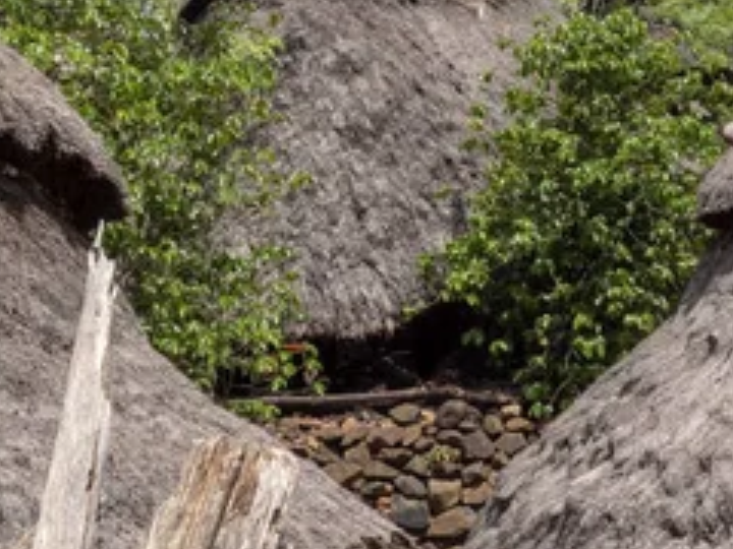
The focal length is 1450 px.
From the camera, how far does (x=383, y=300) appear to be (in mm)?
10493

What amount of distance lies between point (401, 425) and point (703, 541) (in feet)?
11.3

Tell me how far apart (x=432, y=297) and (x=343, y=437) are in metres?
2.00

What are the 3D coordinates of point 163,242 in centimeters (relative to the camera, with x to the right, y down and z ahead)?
(-119, -19, 852)

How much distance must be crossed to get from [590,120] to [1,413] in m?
6.61

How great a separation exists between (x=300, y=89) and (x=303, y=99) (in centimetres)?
10

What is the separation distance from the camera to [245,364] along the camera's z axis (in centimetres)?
862

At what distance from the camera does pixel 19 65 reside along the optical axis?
224 inches

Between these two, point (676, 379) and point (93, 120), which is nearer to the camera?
point (676, 379)

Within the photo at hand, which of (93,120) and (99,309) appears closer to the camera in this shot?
(99,309)

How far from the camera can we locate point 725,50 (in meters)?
18.3

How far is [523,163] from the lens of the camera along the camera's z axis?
34.3 feet

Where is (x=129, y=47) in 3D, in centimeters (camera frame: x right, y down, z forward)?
(-146, -141, 889)

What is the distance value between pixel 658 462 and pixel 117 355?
2.69 m

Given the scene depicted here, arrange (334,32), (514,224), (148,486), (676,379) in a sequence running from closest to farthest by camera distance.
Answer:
(148,486) < (676,379) < (514,224) < (334,32)

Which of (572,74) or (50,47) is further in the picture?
(572,74)

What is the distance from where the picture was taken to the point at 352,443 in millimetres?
9032

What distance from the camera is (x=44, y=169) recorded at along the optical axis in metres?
5.59

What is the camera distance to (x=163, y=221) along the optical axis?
342 inches

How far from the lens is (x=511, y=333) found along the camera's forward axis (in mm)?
10178

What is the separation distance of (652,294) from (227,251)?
113 inches

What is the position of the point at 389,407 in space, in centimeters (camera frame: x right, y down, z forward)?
(16, 89, 981)

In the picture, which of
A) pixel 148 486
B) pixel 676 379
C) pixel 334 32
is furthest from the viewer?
pixel 334 32
